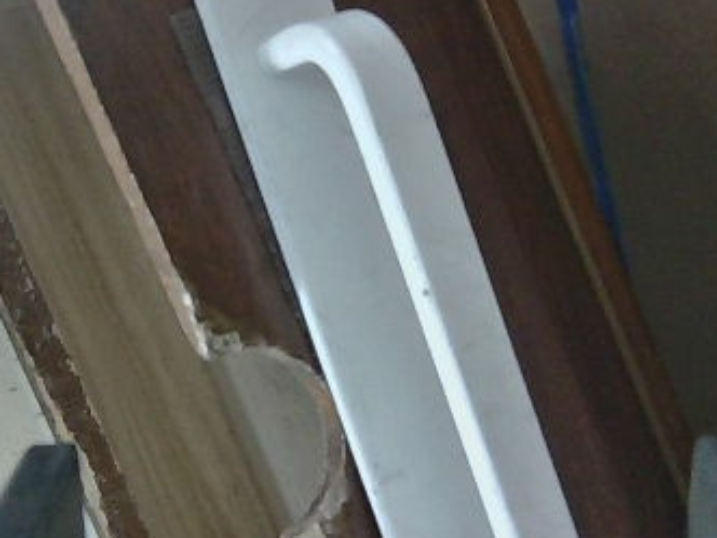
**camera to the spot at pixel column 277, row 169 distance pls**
It's roughly 176 mm from the lens.

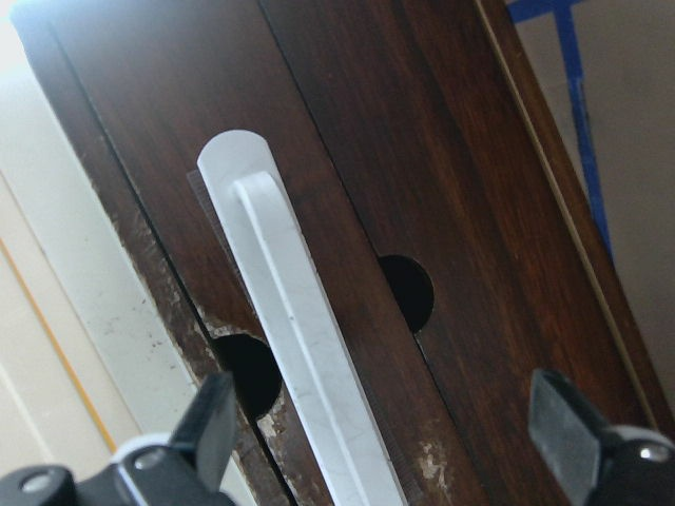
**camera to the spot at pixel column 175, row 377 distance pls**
It's roughly 206 mm from the lens.

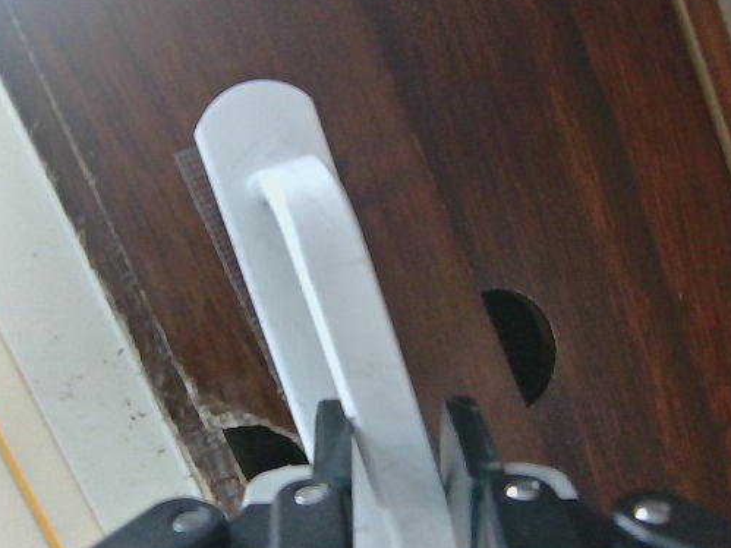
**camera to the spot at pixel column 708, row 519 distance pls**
It's roughly 104 mm from the lens.

